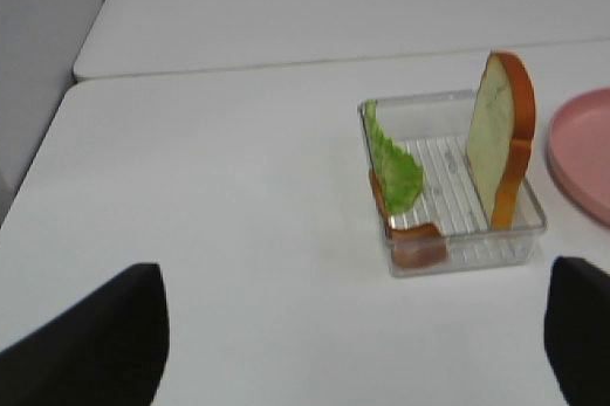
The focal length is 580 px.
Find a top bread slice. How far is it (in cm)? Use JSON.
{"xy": [504, 118], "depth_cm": 47.9}
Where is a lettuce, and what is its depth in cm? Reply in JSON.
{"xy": [399, 174], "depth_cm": 56.9}
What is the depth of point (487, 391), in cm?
41.1
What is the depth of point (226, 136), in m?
0.63
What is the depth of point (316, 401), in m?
0.41
